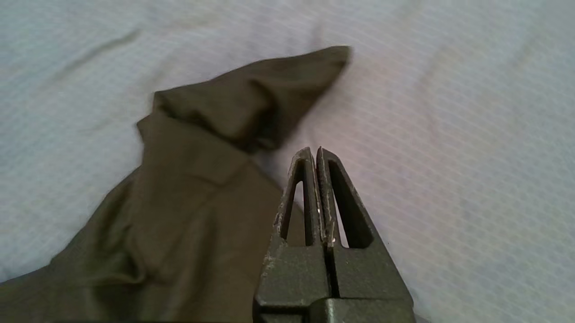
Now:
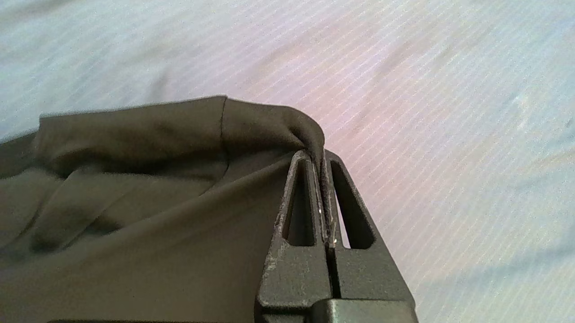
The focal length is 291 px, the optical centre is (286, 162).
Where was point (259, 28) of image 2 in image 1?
out of view
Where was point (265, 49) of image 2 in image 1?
out of view
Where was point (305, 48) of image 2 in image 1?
out of view
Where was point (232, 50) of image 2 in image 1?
out of view
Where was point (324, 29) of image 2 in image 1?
out of view
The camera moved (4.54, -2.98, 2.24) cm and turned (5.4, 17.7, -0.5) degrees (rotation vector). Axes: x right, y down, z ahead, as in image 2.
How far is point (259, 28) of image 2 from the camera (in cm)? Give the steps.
Match in image 1: out of view, so can't triangulate
Estimated depth ≈ 21.5 cm
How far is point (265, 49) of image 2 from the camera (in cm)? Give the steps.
Match in image 1: out of view, so can't triangulate
Estimated depth ≈ 21.4 cm
